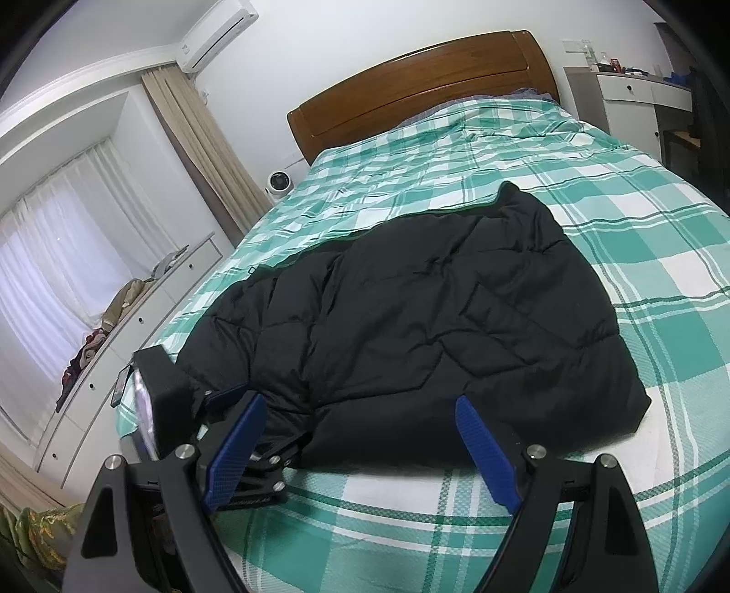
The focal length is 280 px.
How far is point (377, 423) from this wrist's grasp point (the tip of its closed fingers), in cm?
5.1

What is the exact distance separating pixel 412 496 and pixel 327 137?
6.947 feet

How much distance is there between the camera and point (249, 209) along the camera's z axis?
233.1 cm

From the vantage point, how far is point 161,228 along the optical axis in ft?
7.28

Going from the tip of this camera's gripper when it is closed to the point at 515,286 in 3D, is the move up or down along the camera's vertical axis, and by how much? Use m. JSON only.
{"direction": "up", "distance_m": 0.062}

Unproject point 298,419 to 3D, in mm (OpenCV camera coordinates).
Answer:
(-50, 78, 205)

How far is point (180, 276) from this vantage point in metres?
1.94

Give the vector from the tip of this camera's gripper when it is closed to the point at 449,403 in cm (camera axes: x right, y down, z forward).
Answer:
(5.3, 1.6, 3.4)

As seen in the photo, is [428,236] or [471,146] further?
[471,146]

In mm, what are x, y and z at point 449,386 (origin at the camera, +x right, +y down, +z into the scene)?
(57, 44, 175)

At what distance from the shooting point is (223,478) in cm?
6.8

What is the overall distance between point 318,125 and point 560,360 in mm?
2141

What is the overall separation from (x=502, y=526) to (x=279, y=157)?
2.62 meters

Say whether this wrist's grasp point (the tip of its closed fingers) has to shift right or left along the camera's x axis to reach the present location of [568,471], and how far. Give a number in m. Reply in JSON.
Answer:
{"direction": "right", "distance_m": 0.062}

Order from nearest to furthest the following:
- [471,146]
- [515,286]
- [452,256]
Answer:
[515,286] < [452,256] < [471,146]

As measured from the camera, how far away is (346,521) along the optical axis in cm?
17.5

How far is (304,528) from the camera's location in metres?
0.18

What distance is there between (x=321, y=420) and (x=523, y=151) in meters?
0.89

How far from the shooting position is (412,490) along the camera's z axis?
17.7cm

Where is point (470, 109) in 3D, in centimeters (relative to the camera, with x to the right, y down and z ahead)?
(53.7, -104.1, 103.8)

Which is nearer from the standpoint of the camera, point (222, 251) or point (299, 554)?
point (299, 554)

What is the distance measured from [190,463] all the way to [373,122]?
1.97 meters

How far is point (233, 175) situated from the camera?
216.9 centimetres

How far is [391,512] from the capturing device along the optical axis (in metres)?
0.17

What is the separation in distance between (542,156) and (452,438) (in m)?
0.76

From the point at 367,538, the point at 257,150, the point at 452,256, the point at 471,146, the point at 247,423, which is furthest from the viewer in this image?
the point at 257,150

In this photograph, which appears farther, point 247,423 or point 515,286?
point 515,286
